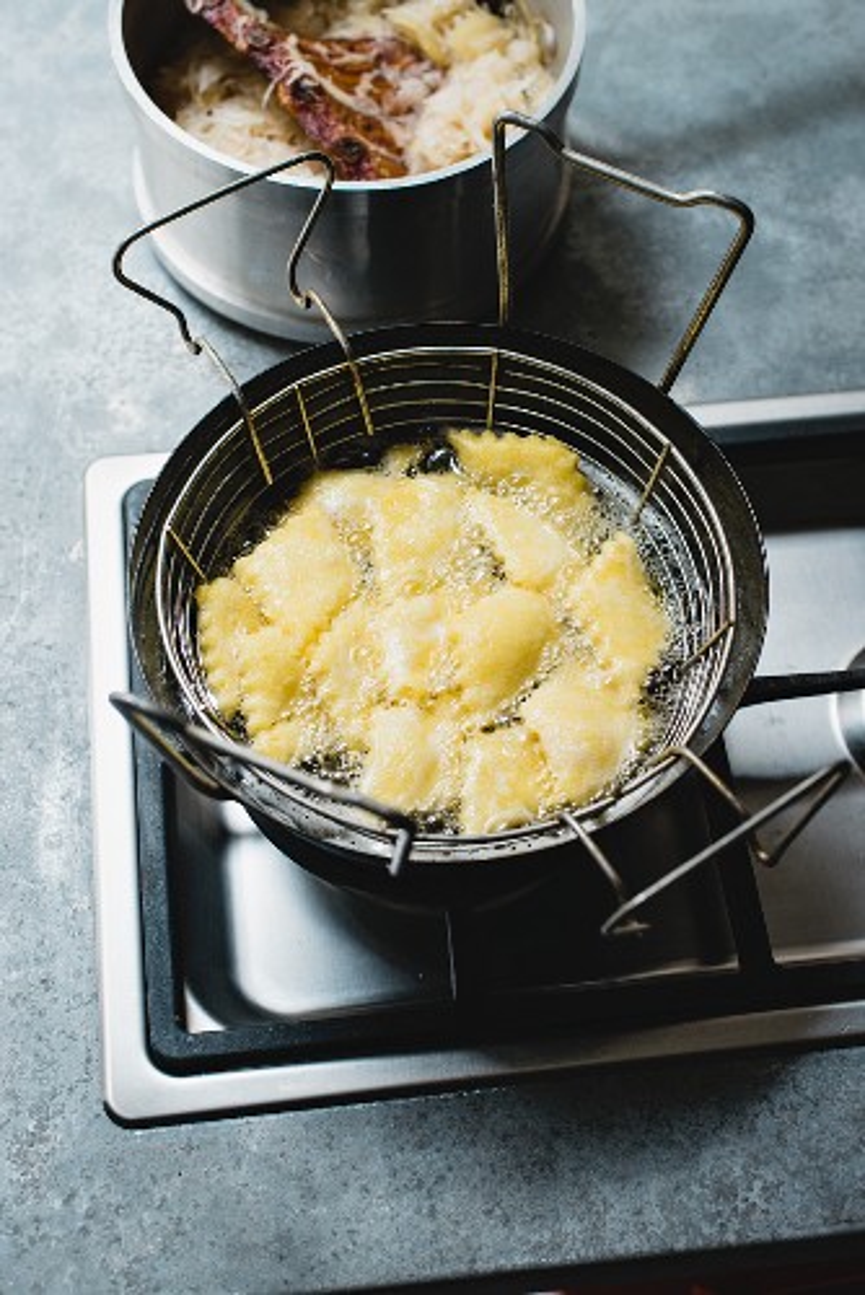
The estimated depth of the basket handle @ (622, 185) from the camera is eight hundred seventy millimetres.
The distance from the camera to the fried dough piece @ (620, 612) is nine hundred thirty-eight millimetres.
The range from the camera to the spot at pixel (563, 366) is nine hundred sixty-one millimetres.
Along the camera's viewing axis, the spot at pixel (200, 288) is one thousand one hundred ten millimetres out.
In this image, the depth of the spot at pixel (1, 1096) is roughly nine hundred sixty millimetres.
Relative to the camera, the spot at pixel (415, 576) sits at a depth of nine hundred forty-nine millimetres.
